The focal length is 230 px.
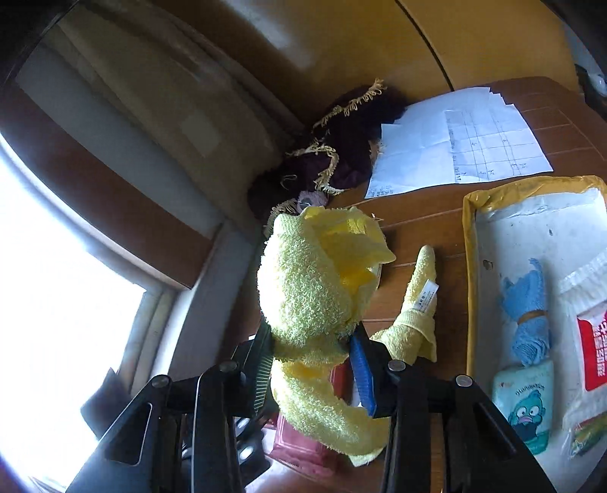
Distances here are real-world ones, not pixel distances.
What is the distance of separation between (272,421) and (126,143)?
1.669 feet

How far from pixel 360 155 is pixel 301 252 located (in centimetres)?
34.6

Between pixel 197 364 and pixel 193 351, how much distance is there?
2.8cm

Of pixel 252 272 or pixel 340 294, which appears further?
pixel 252 272

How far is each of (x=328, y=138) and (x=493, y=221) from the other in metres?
0.341

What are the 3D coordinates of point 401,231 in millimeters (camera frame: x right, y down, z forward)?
(112, -36, 266)

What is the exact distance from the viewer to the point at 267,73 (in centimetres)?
43.9

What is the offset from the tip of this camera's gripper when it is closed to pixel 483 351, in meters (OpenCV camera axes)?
(0.137, 0.035, 0.008)

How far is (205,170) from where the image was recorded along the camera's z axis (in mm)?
378

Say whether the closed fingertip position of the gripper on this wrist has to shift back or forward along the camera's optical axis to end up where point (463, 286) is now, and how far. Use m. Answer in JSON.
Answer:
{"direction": "forward", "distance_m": 0.053}

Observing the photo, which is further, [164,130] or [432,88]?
[432,88]

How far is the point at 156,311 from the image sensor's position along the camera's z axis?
0.396 m

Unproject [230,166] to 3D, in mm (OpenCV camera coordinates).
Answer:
(-154, -184, 411)

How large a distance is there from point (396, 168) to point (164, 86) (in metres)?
0.459

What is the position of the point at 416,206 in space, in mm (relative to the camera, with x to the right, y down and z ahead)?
(136, -70, 269)

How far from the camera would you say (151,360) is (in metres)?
0.354

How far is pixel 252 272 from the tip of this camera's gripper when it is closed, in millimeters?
342

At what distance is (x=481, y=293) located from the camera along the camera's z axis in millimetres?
160

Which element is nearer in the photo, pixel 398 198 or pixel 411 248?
pixel 411 248

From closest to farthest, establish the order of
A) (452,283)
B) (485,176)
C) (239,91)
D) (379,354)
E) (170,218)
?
1. (379,354)
2. (452,283)
3. (485,176)
4. (170,218)
5. (239,91)

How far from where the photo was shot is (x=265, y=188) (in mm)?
425

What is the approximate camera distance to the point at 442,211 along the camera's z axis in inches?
9.40

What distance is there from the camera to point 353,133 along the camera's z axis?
1.307ft

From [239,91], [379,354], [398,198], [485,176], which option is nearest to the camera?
[379,354]

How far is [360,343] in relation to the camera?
9.2cm

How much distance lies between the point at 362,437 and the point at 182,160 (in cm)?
44.7

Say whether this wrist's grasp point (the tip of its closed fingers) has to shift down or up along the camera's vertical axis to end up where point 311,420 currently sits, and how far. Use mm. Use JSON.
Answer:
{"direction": "down", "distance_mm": 39}
